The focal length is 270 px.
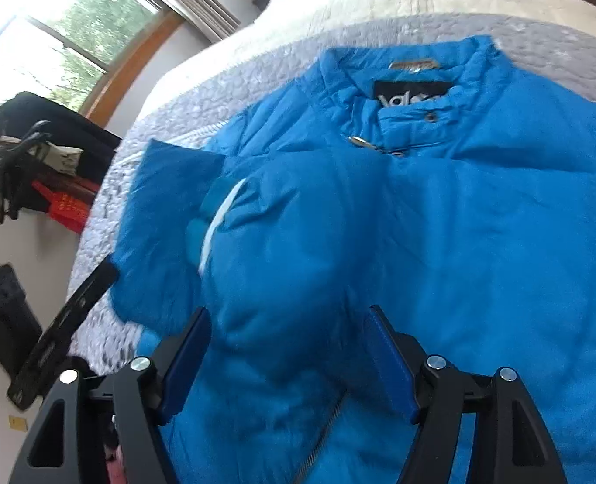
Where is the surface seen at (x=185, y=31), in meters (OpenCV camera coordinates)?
(-0.788, -1.518, 1.361)

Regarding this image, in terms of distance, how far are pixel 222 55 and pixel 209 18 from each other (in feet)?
5.109

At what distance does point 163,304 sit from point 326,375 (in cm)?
12.6

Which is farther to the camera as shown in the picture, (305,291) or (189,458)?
(189,458)

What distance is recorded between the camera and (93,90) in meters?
1.064

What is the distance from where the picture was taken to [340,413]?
13.2 centimetres

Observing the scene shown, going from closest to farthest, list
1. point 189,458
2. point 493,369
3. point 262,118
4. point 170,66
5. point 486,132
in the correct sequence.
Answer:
point 493,369 < point 486,132 < point 189,458 < point 262,118 < point 170,66

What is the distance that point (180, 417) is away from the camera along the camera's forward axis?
0.180 m

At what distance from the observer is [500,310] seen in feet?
0.343

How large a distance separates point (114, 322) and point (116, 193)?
29.7 centimetres

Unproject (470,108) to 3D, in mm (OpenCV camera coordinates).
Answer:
(122, -93, 142)

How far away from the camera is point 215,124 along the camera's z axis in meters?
0.336

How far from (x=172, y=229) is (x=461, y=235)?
0.198m

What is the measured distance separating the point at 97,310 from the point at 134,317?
0.325 metres

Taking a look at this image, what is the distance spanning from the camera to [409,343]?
0.274ft

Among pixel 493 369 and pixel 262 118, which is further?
pixel 262 118

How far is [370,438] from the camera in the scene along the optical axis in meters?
0.116

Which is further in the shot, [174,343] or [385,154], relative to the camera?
[385,154]

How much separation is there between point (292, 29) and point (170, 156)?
33.2 centimetres

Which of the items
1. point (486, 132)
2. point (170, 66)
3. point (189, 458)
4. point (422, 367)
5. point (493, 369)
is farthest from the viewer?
point (170, 66)

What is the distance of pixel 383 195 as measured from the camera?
6.18 inches

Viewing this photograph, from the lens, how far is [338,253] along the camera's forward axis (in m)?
0.135

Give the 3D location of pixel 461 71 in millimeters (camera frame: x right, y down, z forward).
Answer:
(133, -135, 153)
